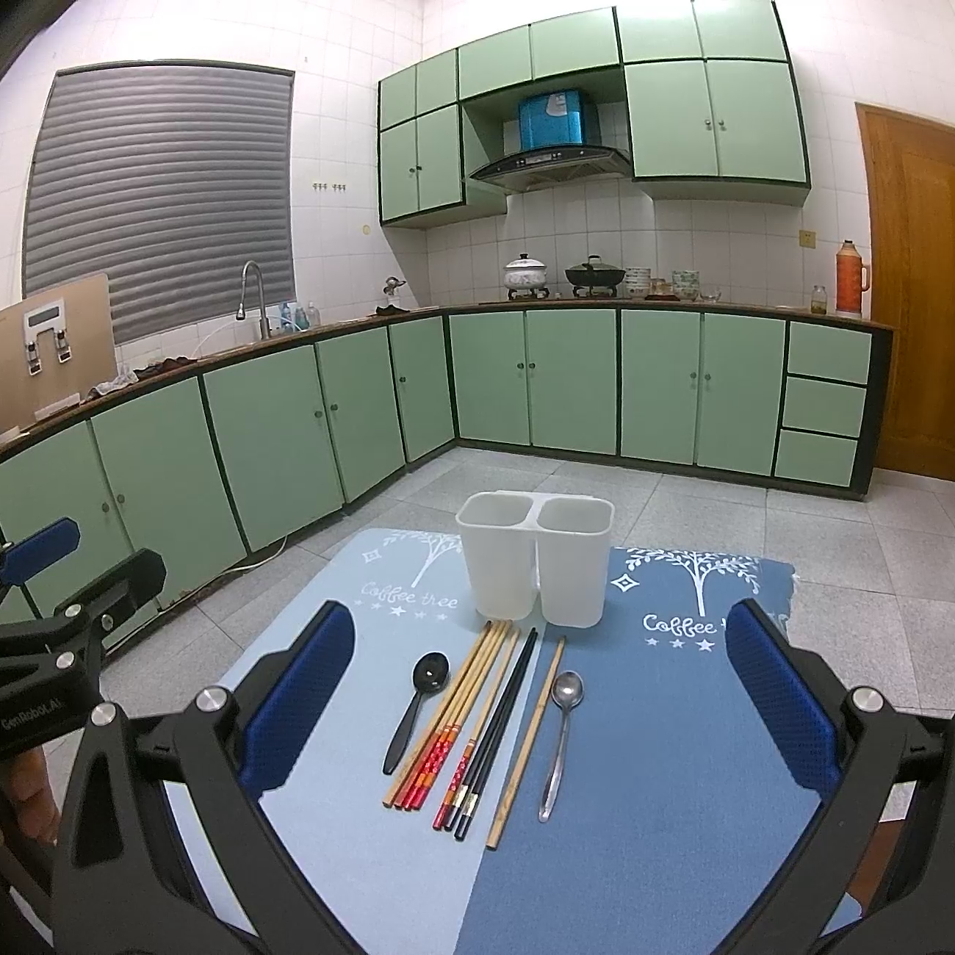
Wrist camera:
<question>The sink tap would fall on which page of a book spread, left or right, if the image is printed mirrored?
[A] left
[B] right</question>
<answer>[B] right</answer>
<question>A person stands in front of the camera, facing it. Which of their hands, left or right, is farther from the sink tap?
[A] right
[B] left</question>
<answer>[B] left</answer>
